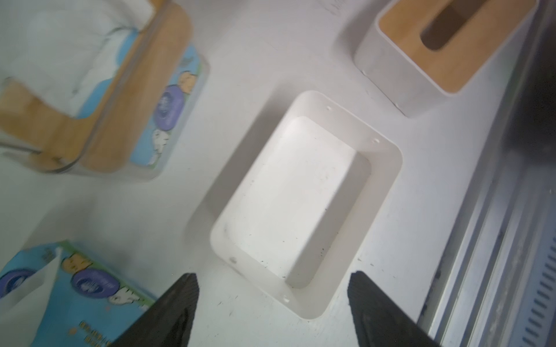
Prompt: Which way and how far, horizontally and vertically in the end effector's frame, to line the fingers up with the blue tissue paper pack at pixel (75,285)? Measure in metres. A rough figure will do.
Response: 0.18 metres to the left, then 0.08 metres down

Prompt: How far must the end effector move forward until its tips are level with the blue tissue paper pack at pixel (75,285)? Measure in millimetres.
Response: around 52 millimetres

